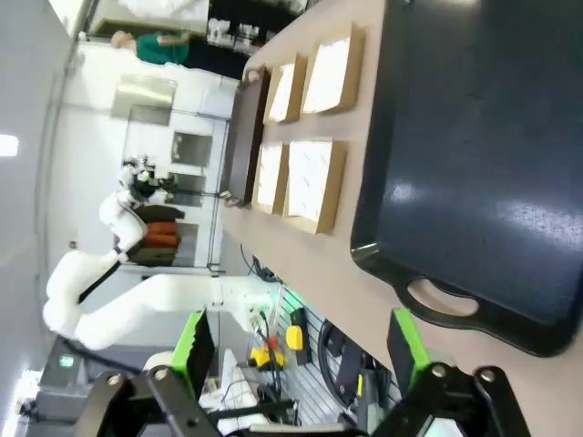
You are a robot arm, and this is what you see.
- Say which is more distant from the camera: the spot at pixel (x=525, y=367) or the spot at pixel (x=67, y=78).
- the spot at pixel (x=67, y=78)
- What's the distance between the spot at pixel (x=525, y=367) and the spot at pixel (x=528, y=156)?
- 17.6 cm
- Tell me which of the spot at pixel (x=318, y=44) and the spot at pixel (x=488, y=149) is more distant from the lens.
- the spot at pixel (x=318, y=44)
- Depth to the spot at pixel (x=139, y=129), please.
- 353.7 cm
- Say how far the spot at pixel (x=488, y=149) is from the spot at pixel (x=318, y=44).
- 40.5 cm
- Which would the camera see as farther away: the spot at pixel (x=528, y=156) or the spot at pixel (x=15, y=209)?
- the spot at pixel (x=15, y=209)
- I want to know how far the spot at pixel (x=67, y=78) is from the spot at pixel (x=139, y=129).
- 120.7 cm
